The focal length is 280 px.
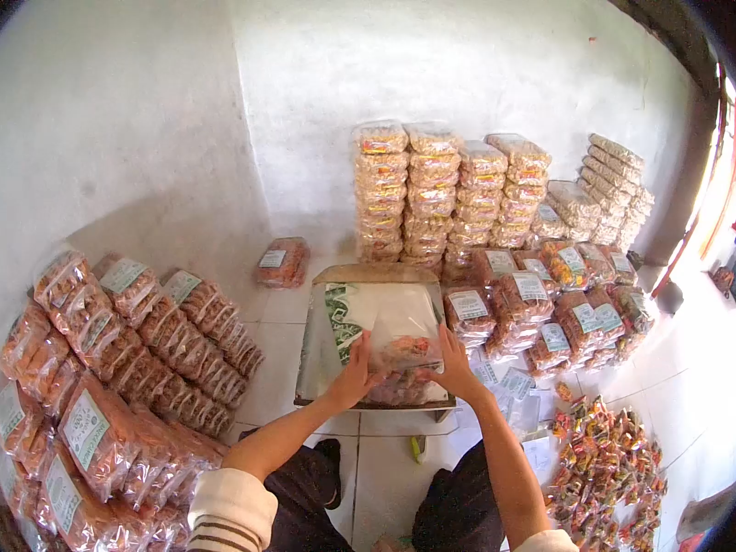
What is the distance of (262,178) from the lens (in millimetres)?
1038

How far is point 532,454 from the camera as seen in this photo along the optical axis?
61.2cm

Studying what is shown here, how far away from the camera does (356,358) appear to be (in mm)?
508

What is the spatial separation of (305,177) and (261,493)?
1.064 metres

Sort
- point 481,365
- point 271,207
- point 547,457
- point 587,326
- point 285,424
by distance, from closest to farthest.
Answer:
point 285,424 → point 547,457 → point 587,326 → point 481,365 → point 271,207

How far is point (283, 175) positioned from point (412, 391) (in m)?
0.931

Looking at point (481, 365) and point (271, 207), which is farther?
point (271, 207)

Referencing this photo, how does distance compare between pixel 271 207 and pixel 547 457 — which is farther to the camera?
pixel 271 207

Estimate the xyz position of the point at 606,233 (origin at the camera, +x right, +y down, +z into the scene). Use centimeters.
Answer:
(100.7, -19.0, 85.7)

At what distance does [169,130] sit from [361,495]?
1.121 metres

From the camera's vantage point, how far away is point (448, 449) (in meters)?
0.665

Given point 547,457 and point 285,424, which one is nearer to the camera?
point 285,424

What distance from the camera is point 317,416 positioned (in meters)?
0.391

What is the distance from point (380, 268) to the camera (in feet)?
2.774

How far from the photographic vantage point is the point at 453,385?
16.16 inches

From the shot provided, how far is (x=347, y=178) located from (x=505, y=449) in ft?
3.350

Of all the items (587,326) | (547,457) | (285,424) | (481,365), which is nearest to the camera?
(285,424)

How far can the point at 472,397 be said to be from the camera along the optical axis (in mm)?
378

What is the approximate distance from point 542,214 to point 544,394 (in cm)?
66.8

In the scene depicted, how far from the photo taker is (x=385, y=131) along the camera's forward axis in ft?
2.545

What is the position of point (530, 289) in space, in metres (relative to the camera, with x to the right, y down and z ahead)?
(0.464, 0.035, 0.710)

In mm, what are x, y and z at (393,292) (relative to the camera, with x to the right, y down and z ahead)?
(76, 50, 851)

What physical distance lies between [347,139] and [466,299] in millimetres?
693
